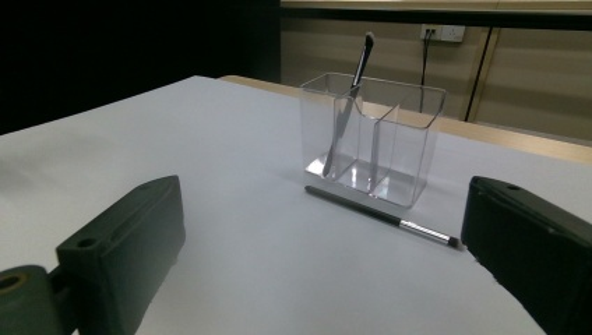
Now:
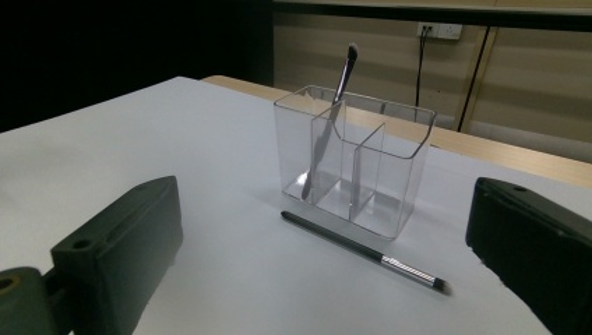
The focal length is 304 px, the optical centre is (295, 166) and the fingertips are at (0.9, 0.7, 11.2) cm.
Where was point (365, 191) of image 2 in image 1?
[381, 168]
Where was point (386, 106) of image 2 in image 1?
[399, 89]
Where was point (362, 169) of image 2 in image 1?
[380, 145]
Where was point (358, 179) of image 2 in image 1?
[376, 154]
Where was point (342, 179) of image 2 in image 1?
[359, 160]
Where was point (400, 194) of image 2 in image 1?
[413, 169]
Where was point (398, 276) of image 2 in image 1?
[415, 237]
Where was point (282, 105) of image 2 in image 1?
[307, 89]
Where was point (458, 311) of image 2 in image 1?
[470, 265]
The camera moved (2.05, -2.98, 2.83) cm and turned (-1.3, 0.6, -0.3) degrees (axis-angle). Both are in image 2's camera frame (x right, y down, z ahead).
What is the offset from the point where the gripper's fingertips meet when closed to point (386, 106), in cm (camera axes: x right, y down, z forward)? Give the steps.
Match in image 1: (399, 89)
Lens distortion: small
With the camera's turn undone = (399, 89) rotated by (1.3, -0.6, 0.3) degrees = (396, 82)
Disparity in y = 82 - 106 = -24 px
Pixels from centre = 82 - 166 = -84 px
Depth = (focal length * move down - pixels from centre * move ahead) / disparity = (304 * (-2.98) - (-84) * 2.83) / (-24) = (-905.92 - (-237.72)) / (-24) = -668.2 / (-24) = 27.8 cm
Right of the camera = (x - centre x) * depth / focal length = (386 - 295) * 27.8 / 304 = 8.3 cm
Down from the camera = (y - centre y) * depth / focal length = (106 - 166) * 27.8 / 304 = -5.5 cm
Offset = (right, down, depth) - fingertips = (8.3, -5.5, 27.8) - (0.9, 0.7, 11.2) = (7.4, -6.2, 16.6) cm
Would closing now pinch that exact spot? no
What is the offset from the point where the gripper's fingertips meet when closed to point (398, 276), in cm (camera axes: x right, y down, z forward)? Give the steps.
Match in image 1: (415, 237)
Lens distortion: small
With the camera's turn undone = (415, 237) rotated by (1.3, -0.6, 0.3) degrees = (410, 230)
Disparity in y = 230 - 276 = -46 px
Pixels from centre = 230 - 166 = 64 px
Depth = (focal length * move down - pixels from centre * move ahead) / disparity = (304 * (-2.98) - 64 * 2.83) / (-46) = (-905.92 - 181.12) / (-46) = -1087.04 / (-46) = 23.6 cm
Right of the camera = (x - centre x) * depth / focal length = (398 - 295) * 23.6 / 304 = 8.0 cm
Down from the camera = (y - centre y) * depth / focal length = (276 - 166) * 23.6 / 304 = 8.5 cm
Offset = (right, down, depth) - fingertips = (8.0, 8.5, 23.6) - (0.9, 0.7, 11.2) = (7.1, 7.8, 12.4) cm
Would closing now pinch that exact spot? no
